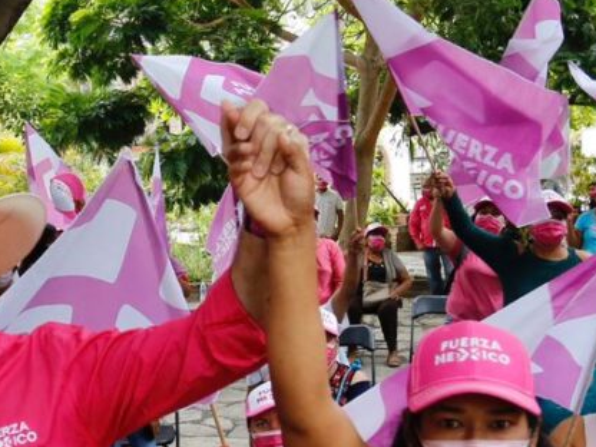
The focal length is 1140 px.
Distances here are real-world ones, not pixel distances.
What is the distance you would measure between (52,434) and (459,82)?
3760 mm

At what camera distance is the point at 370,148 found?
12778 mm

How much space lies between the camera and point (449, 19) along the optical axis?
1018 cm

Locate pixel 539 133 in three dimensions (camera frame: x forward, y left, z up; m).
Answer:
(5.42, -1.14, 0.42)

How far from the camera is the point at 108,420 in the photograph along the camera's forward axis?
7.22 ft

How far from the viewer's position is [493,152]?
18.1 ft

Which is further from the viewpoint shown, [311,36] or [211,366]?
[311,36]

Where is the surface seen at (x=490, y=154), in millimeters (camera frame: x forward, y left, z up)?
(5519, -927, 333)

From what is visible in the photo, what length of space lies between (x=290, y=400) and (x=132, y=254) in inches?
100

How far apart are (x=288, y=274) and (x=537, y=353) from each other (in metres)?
2.21

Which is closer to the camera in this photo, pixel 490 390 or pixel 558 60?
pixel 490 390

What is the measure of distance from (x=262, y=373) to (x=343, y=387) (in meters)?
0.66

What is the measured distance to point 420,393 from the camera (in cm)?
209

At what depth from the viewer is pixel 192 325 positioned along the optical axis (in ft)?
6.84

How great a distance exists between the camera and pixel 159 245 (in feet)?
14.6

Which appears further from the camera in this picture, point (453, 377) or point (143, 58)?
point (143, 58)

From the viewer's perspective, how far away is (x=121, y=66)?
12136mm

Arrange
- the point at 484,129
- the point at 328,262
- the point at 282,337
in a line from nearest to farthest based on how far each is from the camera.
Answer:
the point at 282,337
the point at 484,129
the point at 328,262

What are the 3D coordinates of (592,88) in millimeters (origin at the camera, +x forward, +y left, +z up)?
(6551, -1679, 771)

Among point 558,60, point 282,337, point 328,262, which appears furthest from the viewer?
point 558,60

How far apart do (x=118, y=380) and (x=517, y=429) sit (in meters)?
0.75

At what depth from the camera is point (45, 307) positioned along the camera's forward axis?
4.11m

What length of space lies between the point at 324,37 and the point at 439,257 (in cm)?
734
